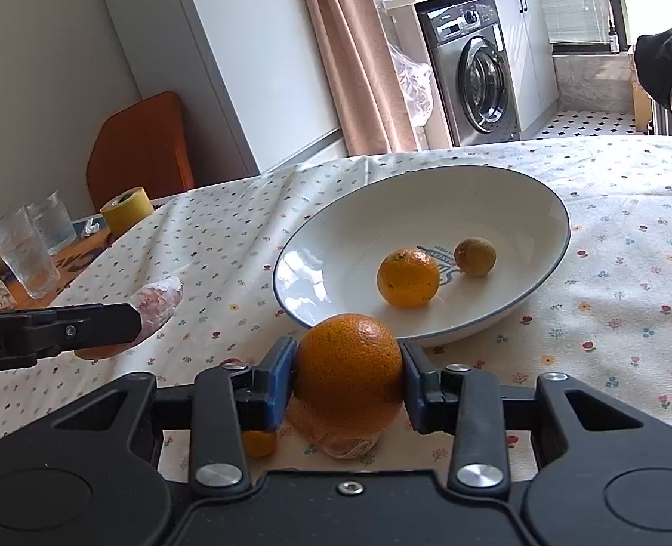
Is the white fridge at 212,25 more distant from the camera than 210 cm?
no
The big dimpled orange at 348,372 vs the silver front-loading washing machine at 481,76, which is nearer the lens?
the big dimpled orange
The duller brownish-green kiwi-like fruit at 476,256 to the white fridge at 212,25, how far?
98.5 cm
